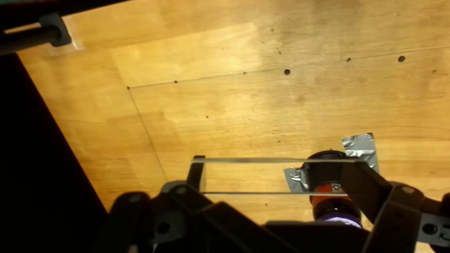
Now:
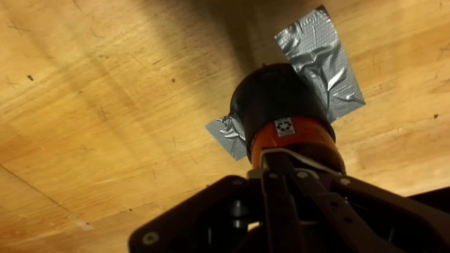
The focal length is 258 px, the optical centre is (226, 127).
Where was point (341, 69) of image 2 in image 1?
[372, 164]
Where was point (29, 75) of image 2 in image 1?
[207, 115]
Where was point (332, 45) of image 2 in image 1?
[371, 151]
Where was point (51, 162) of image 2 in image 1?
[184, 159]
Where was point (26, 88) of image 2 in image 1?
[201, 120]
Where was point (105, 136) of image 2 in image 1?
[225, 156]
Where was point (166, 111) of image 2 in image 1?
[266, 154]
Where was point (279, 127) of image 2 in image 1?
[333, 187]
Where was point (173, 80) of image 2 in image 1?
[279, 141]
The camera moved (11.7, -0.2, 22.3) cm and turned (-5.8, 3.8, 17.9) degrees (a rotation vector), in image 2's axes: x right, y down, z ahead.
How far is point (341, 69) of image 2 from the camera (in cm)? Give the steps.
Match in image 1: (372, 164)
Lens distortion: small
Without the rotation = (372, 164) rotated by (5.8, -3.8, -17.9) degrees = (350, 95)
Shift in y = 95 - 69 = 26 px
Pixels from centre = 95 - 127 = -32 px
Depth = (focal length * move down - pixels from centre * move ahead) / shift = (258 * (-0.2) - (-32) * 22.3) / 26 = (-51.6 - (-713.6)) / 26 = 662 / 26 = 25.5 cm
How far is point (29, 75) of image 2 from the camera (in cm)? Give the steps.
Match in image 1: (207, 115)
Lens distortion: small
Without the rotation = (207, 115) rotated by (5.8, -3.8, -17.9) degrees = (183, 98)
Shift in x = 183 - 29 = 154 px
Pixels from centre = 183 - 226 = -43 px
Depth = (focal length * move right - pixels from centre * move ahead) / shift = (258 * 11.7 - (-43) * 22.3) / 154 = (3018.6 - (-958.9)) / 154 = 3977.5 / 154 = 25.8 cm
